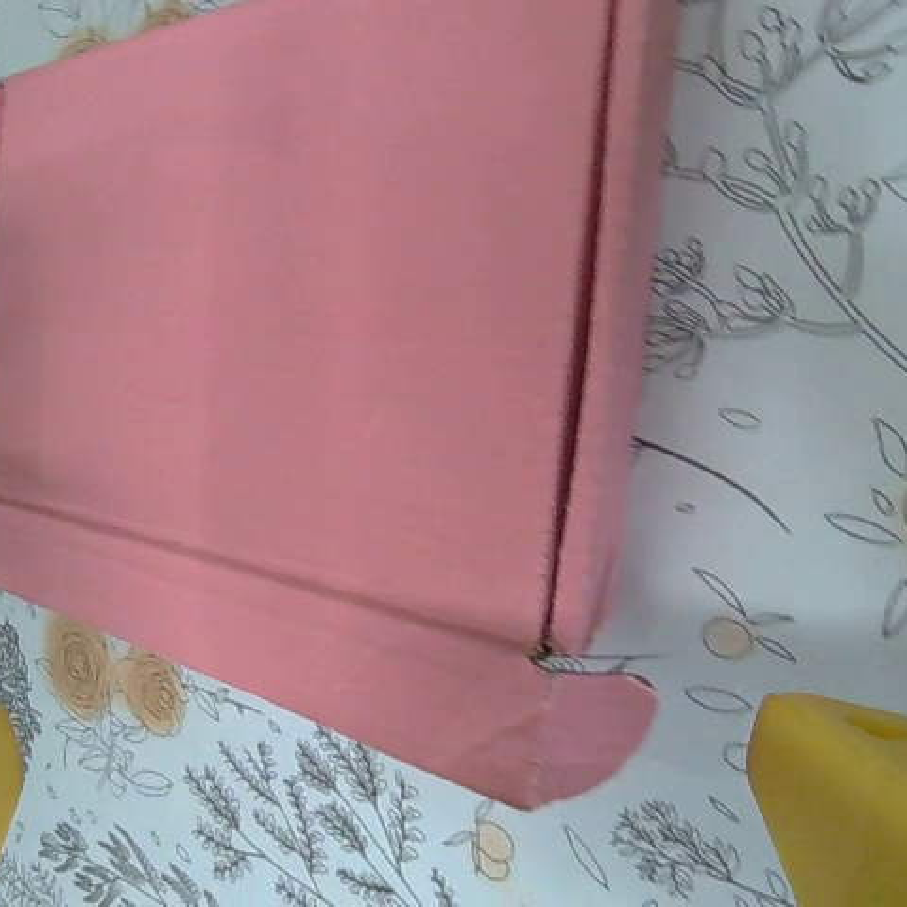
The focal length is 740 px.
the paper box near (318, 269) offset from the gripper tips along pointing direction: 87 mm
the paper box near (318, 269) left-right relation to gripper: Left
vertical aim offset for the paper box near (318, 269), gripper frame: 41 mm up
